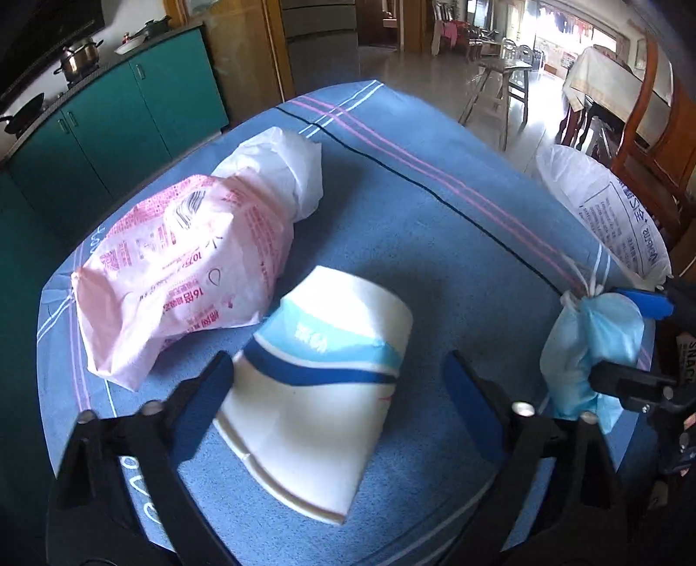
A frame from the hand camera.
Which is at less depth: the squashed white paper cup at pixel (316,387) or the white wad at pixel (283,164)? The squashed white paper cup.
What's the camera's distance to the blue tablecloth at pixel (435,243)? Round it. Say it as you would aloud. Seventeen centimetres.
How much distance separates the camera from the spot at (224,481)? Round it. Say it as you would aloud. Ten centimetres.
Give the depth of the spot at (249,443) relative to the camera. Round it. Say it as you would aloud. Nine centimetres.
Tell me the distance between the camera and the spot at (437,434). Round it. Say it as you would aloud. Eleven centimetres.
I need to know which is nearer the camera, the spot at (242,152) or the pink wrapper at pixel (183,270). The pink wrapper at pixel (183,270).
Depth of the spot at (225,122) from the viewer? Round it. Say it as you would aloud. One hundred thirty-eight centimetres.
